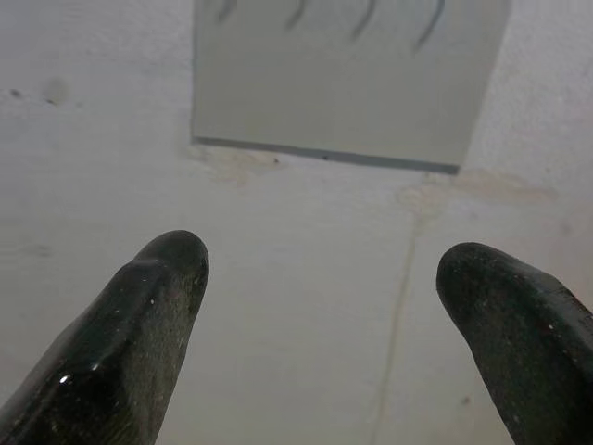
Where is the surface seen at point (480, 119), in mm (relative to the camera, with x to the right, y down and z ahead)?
(192, -110, 402)

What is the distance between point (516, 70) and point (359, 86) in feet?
0.532

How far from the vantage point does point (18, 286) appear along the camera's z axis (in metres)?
0.473

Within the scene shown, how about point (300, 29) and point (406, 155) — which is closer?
point (300, 29)

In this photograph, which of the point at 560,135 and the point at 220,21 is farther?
the point at 560,135

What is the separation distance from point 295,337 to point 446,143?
1.031 feet

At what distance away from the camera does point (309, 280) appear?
479 mm

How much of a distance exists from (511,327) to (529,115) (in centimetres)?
40.9

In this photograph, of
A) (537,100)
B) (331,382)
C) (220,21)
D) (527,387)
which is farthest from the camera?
(331,382)

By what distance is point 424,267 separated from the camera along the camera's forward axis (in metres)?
0.474

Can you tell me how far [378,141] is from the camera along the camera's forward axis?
16.07 inches

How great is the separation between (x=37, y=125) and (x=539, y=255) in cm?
60.3

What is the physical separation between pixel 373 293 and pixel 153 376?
0.442 metres

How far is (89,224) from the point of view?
0.443 m

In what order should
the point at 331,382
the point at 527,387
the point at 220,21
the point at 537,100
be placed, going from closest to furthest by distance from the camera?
the point at 527,387 < the point at 220,21 < the point at 537,100 < the point at 331,382

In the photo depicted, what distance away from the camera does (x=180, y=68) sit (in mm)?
377

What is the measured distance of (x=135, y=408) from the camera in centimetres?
6.2

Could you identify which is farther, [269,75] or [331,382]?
[331,382]

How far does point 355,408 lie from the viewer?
22.43 inches

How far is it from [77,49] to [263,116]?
0.194 m

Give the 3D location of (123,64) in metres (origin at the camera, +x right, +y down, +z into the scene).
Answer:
(-0.178, -0.158, 0.375)

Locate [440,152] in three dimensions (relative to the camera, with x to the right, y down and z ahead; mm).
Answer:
(154, -76, 415)

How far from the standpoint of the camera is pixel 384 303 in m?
0.495
